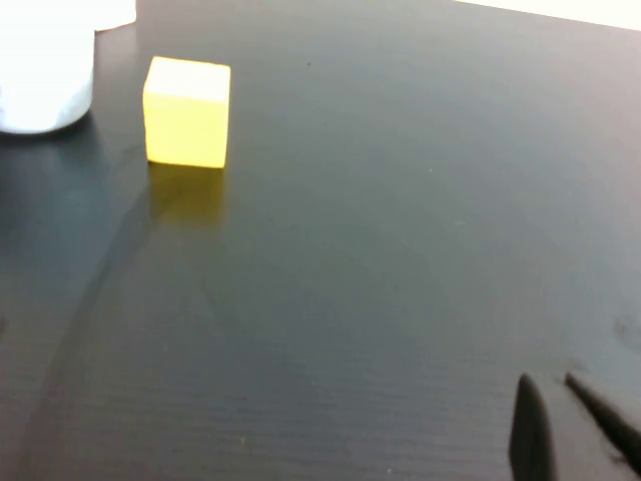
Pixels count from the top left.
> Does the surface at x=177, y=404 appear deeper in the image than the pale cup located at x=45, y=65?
no
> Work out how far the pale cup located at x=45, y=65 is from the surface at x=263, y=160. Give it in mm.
96 millimeters
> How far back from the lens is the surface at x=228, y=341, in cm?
18.9 centimeters
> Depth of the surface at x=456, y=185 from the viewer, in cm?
27.3 centimeters
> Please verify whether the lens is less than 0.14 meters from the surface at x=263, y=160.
no
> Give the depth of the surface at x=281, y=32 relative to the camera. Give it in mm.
382 millimeters
